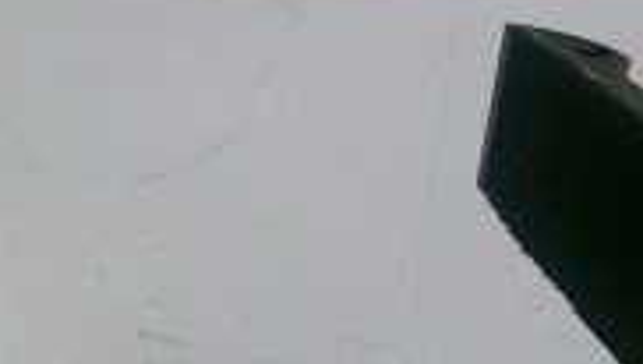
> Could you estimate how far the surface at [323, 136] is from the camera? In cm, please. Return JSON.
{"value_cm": 27.8}
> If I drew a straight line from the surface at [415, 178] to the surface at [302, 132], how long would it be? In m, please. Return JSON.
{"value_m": 0.046}
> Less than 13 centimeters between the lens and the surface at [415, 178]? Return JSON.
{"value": false}
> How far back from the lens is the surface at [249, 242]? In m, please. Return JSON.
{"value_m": 0.228}
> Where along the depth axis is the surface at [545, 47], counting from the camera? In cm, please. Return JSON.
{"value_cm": 10.7}
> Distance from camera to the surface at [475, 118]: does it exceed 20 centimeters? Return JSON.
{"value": true}
